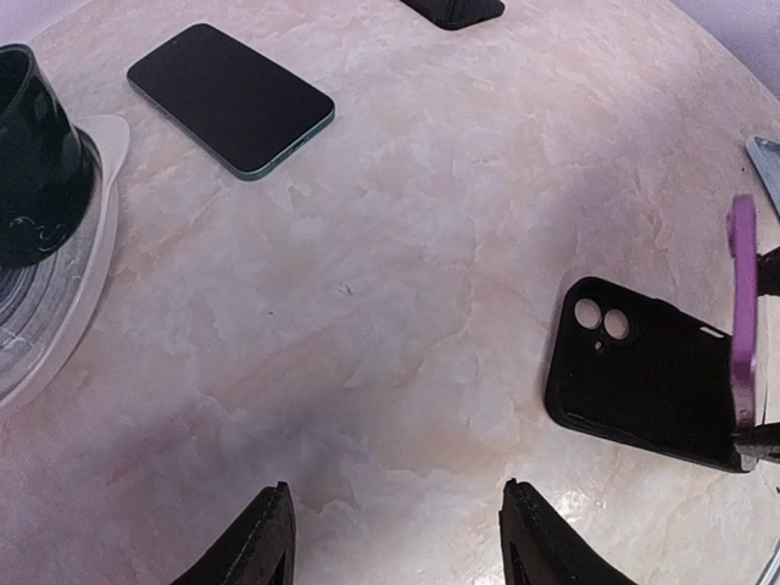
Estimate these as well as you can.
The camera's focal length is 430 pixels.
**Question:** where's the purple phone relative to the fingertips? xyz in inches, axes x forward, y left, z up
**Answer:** (0.5, -4.5, 3.1)

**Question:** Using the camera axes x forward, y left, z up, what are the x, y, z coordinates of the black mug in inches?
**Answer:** (5.7, 6.1, 2.3)

